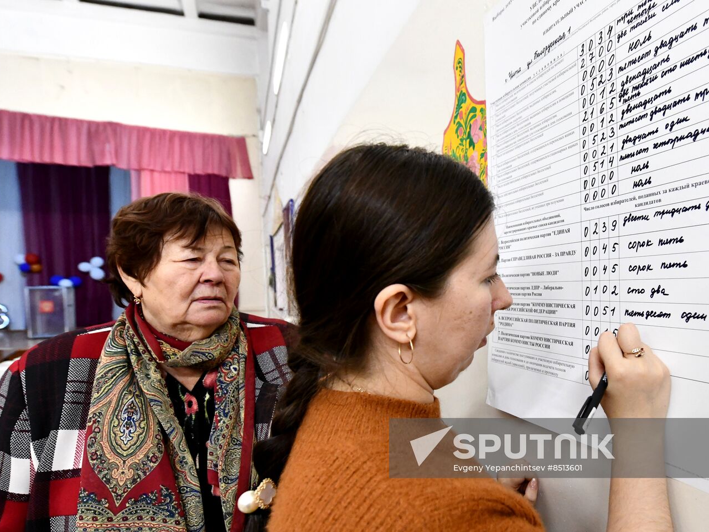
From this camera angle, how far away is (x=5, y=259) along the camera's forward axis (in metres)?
5.21

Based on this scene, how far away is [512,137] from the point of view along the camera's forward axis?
0.80m

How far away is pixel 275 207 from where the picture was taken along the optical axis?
3.97 metres

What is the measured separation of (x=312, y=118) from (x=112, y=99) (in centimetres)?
406

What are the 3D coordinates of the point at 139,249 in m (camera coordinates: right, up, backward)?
(-0.65, 0.05, -1.33)

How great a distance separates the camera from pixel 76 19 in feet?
16.0

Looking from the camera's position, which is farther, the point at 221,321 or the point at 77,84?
the point at 77,84

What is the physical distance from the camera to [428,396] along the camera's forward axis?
2.19ft

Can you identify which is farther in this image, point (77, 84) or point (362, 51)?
point (77, 84)

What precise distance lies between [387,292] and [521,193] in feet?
1.23

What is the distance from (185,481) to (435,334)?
3.00ft

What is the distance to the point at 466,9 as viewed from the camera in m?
0.90

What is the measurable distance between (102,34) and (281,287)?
148 inches

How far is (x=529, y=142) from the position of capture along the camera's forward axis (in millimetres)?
752

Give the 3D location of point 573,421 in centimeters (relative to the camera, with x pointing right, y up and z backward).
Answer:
(33, -24, -66)

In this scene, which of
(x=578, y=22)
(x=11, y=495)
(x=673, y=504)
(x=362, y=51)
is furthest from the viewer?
(x=362, y=51)

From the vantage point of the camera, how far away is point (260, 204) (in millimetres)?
5684

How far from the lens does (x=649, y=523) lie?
51 centimetres

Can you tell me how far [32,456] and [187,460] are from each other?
1.37ft

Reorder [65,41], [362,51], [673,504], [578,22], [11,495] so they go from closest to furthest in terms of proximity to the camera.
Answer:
[673,504]
[578,22]
[11,495]
[362,51]
[65,41]

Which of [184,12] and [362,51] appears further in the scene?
[184,12]

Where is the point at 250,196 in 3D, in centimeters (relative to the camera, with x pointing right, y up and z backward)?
(-133, 89, -564)

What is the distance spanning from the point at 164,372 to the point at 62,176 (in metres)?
5.17
